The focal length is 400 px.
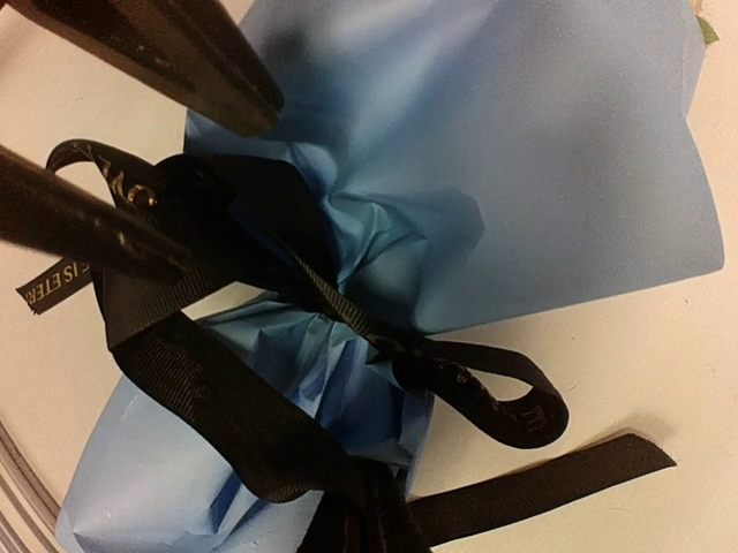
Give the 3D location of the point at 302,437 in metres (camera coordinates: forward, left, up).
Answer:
(0.085, 0.013, -0.037)

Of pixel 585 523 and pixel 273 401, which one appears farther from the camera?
pixel 585 523

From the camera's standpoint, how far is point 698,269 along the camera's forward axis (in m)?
0.16

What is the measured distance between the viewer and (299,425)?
8.6cm

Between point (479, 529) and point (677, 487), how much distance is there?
111 millimetres

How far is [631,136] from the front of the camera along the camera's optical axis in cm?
16.0

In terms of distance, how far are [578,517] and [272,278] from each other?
0.571 feet

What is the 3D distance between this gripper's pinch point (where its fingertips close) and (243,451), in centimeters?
3.3

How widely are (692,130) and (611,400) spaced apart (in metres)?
0.16

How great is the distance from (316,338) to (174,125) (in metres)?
0.17

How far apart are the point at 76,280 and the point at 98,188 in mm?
56

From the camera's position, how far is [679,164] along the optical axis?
0.16 metres

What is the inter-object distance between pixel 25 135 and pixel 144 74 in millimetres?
277

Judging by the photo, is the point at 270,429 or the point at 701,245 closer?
the point at 270,429

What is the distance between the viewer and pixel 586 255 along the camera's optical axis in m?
0.16

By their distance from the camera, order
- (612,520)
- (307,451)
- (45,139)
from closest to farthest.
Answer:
1. (307,451)
2. (612,520)
3. (45,139)

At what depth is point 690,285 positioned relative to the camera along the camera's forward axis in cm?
15.7

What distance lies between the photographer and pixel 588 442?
151mm

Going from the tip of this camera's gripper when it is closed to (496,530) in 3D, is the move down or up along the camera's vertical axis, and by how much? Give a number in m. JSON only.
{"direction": "down", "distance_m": 0.064}

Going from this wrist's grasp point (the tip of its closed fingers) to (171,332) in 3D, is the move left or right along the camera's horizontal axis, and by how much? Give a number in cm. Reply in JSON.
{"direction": "left", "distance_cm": 4.6}

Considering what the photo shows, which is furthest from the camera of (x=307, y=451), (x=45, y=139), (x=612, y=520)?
(x=45, y=139)

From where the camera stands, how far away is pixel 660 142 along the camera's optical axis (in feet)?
0.53

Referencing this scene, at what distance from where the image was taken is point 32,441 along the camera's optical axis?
17.7 centimetres

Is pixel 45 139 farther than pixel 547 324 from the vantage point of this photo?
Yes

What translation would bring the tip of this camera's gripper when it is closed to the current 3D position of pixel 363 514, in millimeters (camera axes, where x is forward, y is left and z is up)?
(-25, 2, 5)

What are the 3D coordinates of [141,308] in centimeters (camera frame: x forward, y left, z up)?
(8.3, 5.1, -0.7)

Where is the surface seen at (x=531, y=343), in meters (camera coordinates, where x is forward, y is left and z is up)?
(0.162, -0.075, -0.029)
